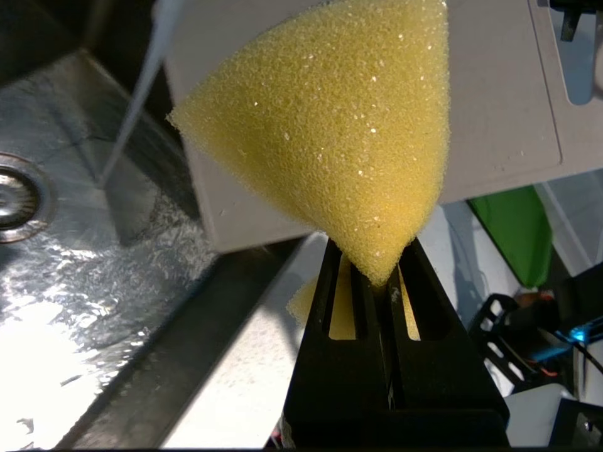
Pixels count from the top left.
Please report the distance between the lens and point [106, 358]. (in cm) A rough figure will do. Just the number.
57

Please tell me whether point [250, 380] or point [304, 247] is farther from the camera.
point [304, 247]

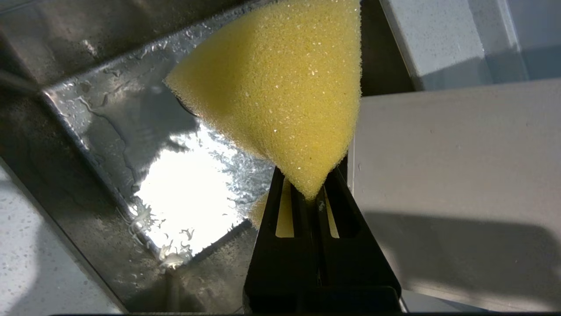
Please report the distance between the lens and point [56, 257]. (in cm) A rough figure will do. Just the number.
28

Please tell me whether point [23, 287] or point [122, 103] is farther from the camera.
point [122, 103]

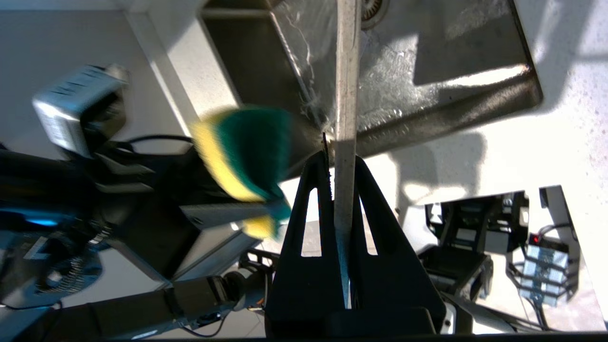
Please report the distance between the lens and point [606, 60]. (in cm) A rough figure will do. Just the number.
32

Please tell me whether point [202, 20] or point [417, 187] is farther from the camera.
point [202, 20]

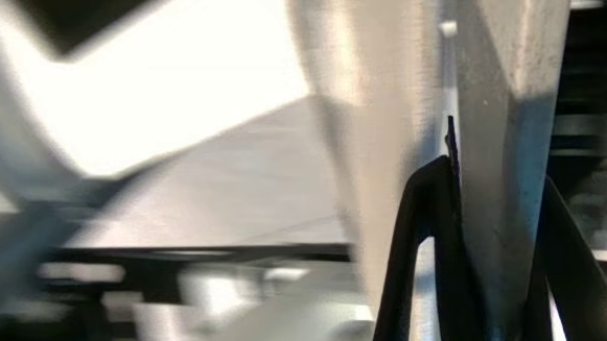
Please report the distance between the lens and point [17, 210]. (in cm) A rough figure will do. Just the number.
78

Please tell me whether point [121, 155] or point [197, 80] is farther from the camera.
point [121, 155]

